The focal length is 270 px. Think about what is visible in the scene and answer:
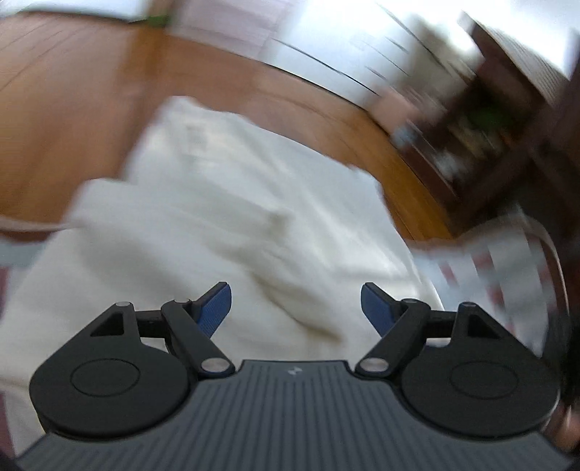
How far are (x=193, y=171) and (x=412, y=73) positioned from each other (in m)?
1.521

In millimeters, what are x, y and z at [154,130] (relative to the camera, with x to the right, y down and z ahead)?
(-223, -159, 374)

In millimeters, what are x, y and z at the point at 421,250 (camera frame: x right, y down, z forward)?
(316, 52, 605)

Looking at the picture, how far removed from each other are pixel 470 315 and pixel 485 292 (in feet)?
2.675

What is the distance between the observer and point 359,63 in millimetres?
1166

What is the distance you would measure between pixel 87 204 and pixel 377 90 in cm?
152.7

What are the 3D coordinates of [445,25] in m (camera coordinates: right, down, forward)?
(0.889, -1.182, 1.023)

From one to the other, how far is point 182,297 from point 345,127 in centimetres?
89.6

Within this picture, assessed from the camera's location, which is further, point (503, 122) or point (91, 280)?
point (503, 122)

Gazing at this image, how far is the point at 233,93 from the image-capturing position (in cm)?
64.2

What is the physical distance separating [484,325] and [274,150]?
469 mm

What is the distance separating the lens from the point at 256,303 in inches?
10.53

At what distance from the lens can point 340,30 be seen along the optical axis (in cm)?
98.9

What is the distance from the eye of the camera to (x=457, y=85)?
104.7 cm

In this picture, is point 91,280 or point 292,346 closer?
point 91,280

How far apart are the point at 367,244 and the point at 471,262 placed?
531 mm

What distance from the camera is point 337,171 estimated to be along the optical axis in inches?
23.41

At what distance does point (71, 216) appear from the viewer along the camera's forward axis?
0.704 ft

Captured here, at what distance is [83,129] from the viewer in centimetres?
29.9

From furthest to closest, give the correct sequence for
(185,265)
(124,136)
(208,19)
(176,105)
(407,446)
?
(208,19)
(176,105)
(124,136)
(185,265)
(407,446)

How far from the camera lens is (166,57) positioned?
610mm

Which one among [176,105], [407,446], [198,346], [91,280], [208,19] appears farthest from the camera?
[208,19]
